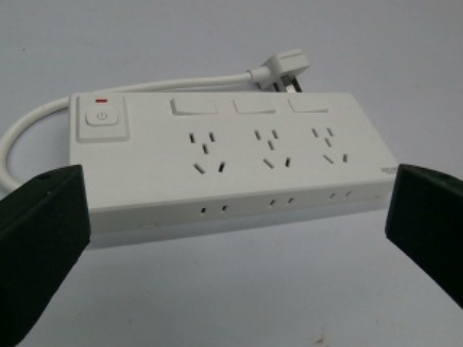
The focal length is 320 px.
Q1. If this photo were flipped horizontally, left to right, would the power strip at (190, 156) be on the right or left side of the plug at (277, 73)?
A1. right

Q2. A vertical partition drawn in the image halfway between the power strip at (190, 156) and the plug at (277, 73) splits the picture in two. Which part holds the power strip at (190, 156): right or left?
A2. left

